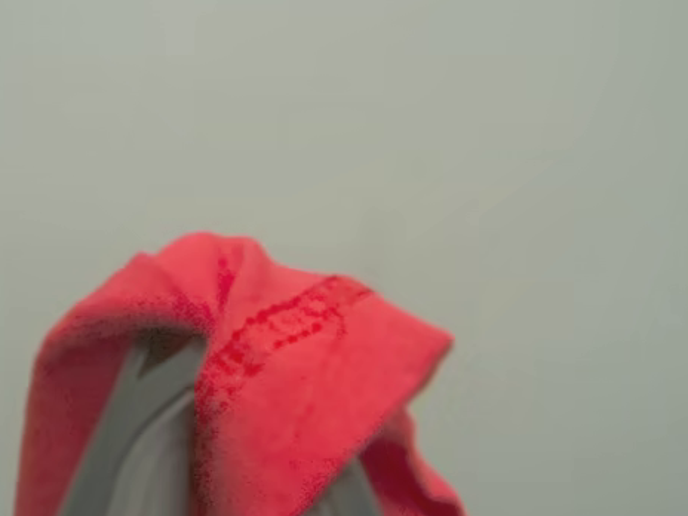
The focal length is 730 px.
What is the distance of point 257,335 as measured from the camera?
0.09m

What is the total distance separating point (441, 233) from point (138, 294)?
0.53 m

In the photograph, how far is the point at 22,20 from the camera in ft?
1.98

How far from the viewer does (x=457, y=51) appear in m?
0.57

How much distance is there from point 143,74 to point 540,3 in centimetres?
31.9

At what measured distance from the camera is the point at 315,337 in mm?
93

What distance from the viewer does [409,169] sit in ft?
1.98

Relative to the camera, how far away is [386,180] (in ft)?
2.00

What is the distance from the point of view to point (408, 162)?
1.979 ft

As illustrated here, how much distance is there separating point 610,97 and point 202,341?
54.0 cm

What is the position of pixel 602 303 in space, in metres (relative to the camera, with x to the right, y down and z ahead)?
(0.195, 0.033, 0.615)

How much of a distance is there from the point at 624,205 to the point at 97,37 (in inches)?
17.55

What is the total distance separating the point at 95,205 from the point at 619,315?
1.459ft

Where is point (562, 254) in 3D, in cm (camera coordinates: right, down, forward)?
(16.5, -0.4, 60.9)

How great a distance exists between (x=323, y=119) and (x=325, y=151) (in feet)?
0.09

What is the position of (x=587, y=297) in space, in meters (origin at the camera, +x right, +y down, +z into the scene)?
(0.184, 0.029, 0.615)

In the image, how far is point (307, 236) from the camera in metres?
0.63

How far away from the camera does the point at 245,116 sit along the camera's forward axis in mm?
607
